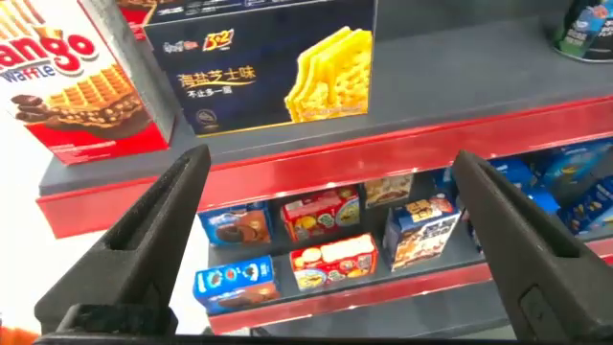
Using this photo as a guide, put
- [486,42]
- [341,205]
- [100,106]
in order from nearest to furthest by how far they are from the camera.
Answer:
[100,106], [486,42], [341,205]

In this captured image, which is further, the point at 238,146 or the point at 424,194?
the point at 424,194

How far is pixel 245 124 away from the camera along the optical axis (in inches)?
10.93

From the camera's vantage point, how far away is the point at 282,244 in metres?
0.646

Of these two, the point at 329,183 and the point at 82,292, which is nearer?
the point at 82,292

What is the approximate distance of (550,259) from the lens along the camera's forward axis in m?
0.074

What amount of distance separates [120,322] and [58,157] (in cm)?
28.6

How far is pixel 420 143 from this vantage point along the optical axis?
0.914ft

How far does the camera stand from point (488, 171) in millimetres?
103

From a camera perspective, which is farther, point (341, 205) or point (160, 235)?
point (341, 205)

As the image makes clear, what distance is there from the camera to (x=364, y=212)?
66.0cm

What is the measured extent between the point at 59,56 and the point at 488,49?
0.376 metres

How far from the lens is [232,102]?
0.258 meters

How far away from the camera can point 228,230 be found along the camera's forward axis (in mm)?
625

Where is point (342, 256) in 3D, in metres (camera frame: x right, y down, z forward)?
(0.063, 0.134, 0.539)

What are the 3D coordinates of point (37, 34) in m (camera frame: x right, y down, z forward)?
(-0.169, -0.090, 0.199)

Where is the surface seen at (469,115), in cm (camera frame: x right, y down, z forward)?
(14.4, -5.4, 27.6)

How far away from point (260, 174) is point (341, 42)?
4.90 inches

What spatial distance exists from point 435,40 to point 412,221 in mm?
264

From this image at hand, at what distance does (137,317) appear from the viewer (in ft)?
0.224

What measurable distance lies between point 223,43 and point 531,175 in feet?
1.847

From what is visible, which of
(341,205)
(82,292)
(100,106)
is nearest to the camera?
(82,292)

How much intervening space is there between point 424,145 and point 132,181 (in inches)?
10.11
